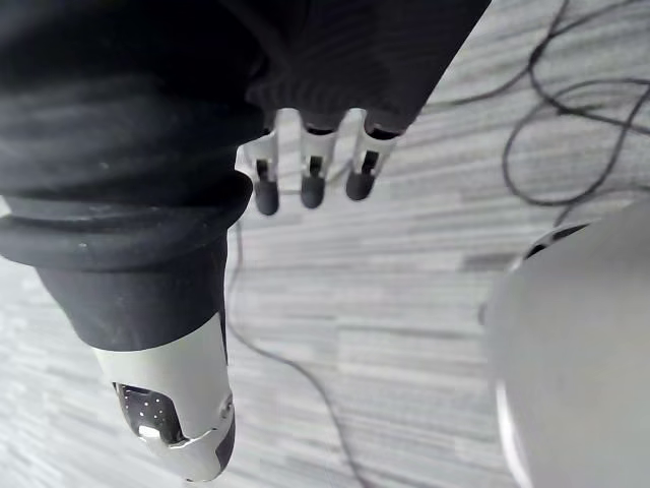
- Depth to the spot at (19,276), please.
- 146.8 centimetres
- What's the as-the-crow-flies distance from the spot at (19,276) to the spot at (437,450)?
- 191.3 centimetres
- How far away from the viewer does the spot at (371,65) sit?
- 6.6 centimetres
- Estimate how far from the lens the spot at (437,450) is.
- 52.6 centimetres
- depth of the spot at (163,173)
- 4.4 centimetres
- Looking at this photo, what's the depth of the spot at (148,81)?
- 3.7 centimetres
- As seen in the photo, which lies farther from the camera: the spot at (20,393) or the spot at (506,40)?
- the spot at (20,393)
